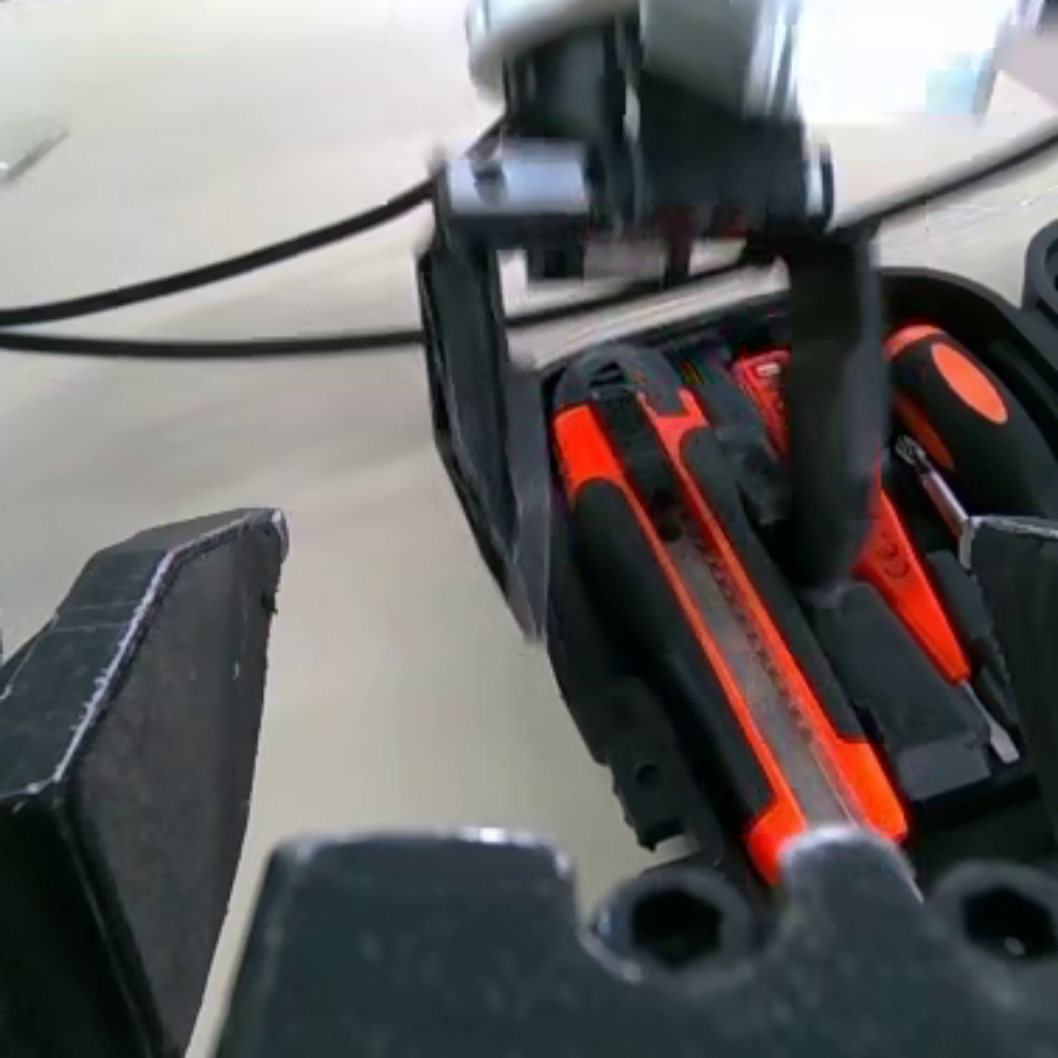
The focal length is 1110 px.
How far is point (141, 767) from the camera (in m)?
0.067
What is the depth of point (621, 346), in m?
0.289
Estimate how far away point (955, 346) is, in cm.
28.5
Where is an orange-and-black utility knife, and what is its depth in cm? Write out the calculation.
Pixel: (674, 559)
Endpoints: (637, 650), (782, 576)
Size in pixels = sqrt((782 - 637)**2 + (650 - 576)**2) = 163 px
Real size ~ 3.6 cm
Depth = focal length * real size / size in pixels = 1110 * 3.6 / 163 = 24.5 cm
